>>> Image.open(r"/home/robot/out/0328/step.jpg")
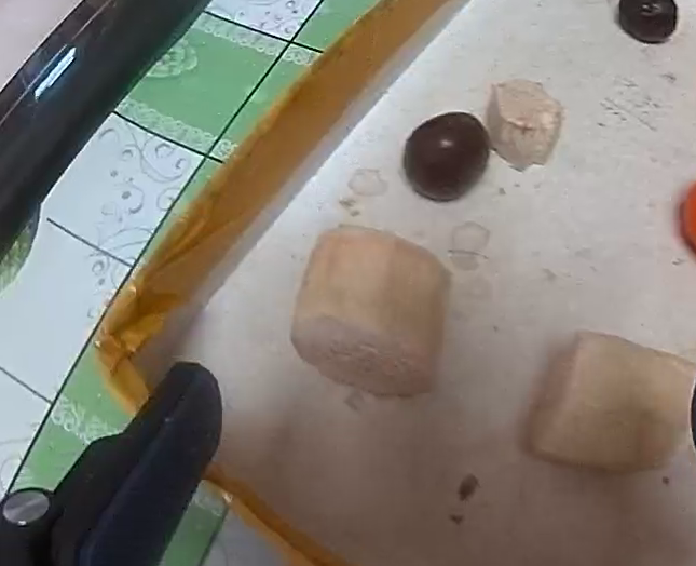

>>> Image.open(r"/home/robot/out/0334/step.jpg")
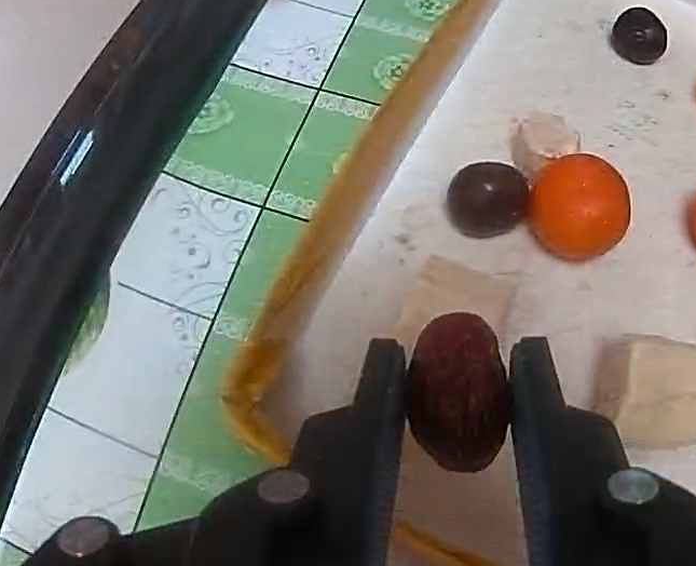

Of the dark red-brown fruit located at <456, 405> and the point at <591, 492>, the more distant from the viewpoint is the dark red-brown fruit located at <456, 405>.
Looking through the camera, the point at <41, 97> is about 123.0 cm away.
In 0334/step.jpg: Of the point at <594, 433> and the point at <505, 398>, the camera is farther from the point at <505, 398>.
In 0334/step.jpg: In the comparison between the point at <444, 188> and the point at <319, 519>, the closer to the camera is the point at <319, 519>.
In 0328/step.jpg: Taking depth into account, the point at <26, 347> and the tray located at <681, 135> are 23.4 cm apart.
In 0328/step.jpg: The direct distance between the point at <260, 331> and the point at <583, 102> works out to 14.0 cm.
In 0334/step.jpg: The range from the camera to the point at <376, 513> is 8.3 cm.
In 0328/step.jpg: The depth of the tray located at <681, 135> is 21.7 cm.
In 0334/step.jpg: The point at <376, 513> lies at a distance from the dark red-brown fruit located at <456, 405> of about 3.8 cm.
